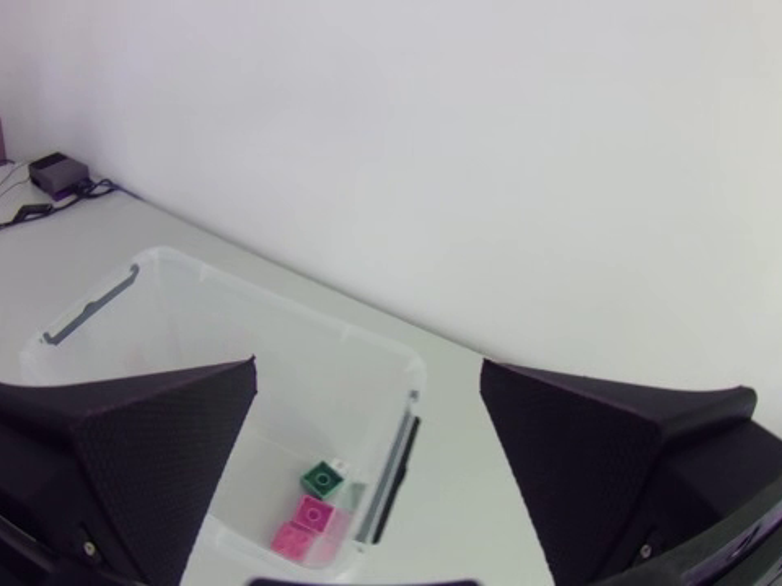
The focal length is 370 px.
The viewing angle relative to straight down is 53 degrees.
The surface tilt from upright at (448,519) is 90 degrees.
